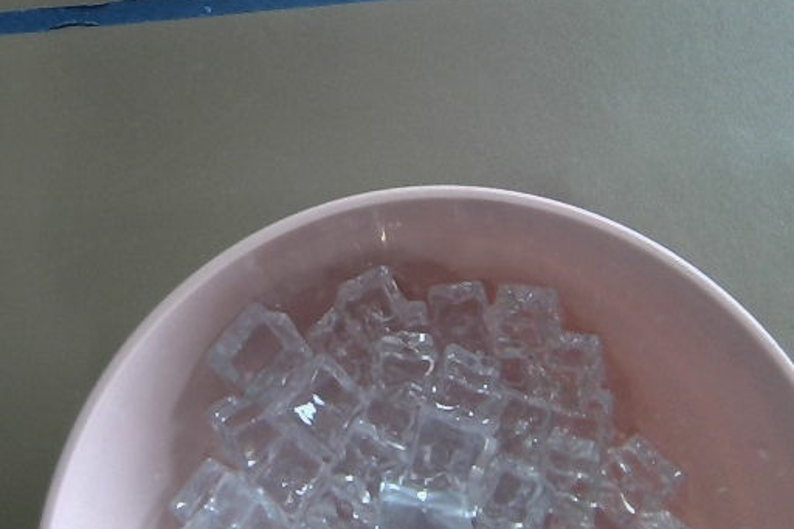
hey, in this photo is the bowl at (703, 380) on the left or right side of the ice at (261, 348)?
right
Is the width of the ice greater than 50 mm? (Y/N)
N
